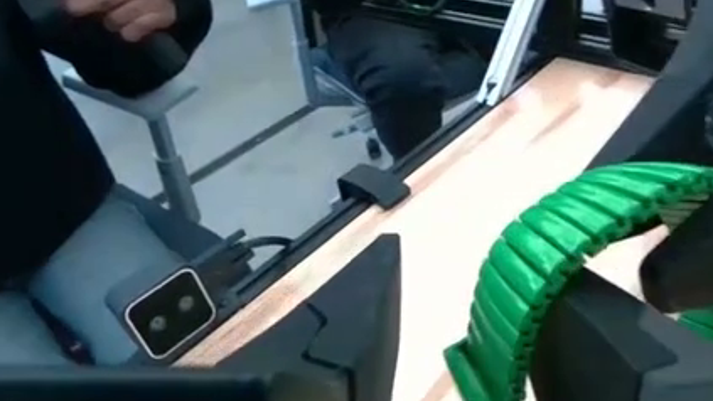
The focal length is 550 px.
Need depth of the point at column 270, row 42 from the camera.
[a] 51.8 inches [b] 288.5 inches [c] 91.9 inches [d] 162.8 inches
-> [c] 91.9 inches
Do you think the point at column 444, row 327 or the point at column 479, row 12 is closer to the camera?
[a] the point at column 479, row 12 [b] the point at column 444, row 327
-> [b] the point at column 444, row 327
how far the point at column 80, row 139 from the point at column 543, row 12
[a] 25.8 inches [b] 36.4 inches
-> [a] 25.8 inches
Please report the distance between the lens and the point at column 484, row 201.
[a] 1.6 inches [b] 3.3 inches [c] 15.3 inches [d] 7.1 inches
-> [c] 15.3 inches
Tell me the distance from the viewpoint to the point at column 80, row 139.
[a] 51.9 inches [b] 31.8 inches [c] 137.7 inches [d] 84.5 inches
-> [b] 31.8 inches
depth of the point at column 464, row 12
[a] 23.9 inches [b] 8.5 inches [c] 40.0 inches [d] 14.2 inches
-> [a] 23.9 inches
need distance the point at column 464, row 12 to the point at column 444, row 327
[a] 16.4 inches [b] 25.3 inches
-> [a] 16.4 inches
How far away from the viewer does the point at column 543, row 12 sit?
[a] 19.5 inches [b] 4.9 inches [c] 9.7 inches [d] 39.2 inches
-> [a] 19.5 inches
